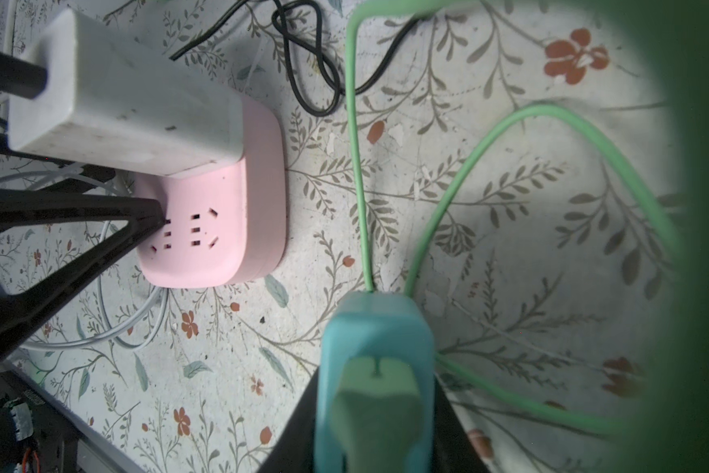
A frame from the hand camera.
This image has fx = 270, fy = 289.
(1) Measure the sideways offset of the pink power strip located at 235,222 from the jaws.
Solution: 0.064 m left, roughly.
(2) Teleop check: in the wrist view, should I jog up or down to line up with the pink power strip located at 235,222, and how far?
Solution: I'd say 0.031 m up.
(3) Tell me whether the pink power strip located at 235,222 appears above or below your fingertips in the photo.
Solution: In the photo, the pink power strip located at 235,222 is above the fingertips.
